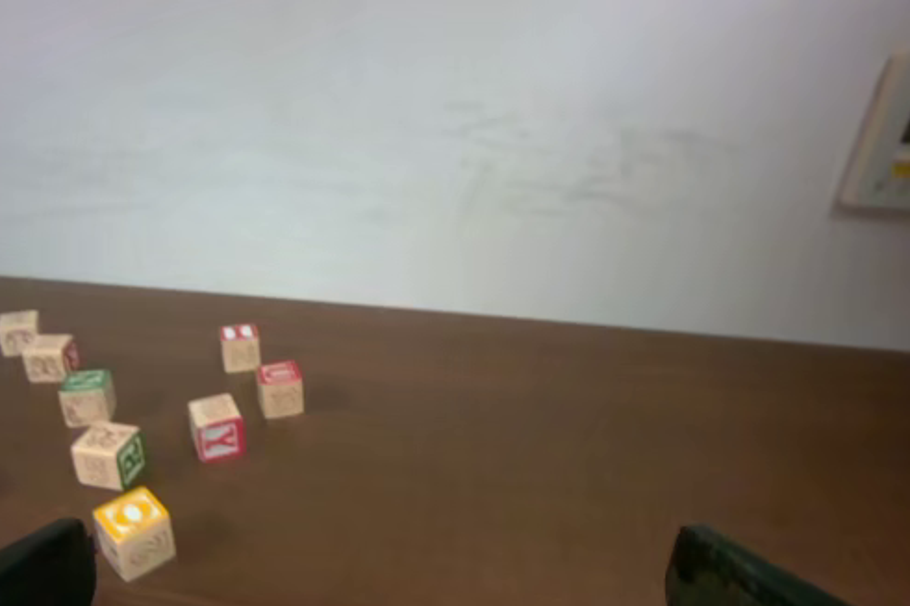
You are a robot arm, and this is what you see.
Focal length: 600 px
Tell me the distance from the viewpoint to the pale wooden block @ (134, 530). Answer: It's about 30.8 centimeters away.
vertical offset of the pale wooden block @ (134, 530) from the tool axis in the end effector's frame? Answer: It's 15.0 centimeters down in the gripper's frame.
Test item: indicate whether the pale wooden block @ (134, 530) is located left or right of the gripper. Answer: Going by the photo, left.
